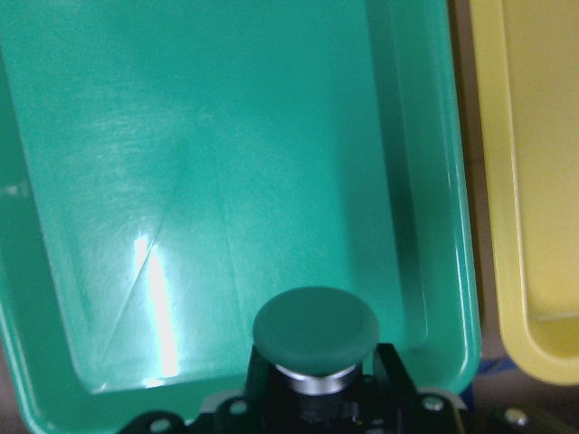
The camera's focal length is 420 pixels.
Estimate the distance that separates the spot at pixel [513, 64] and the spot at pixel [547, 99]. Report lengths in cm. 2.7cm
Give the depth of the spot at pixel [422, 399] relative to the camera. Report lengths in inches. 4.5in
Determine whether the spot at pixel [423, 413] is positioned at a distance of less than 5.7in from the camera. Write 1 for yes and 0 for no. 1
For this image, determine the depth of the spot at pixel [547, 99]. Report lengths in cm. 23.2cm
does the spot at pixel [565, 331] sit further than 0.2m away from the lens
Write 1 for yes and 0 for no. 1
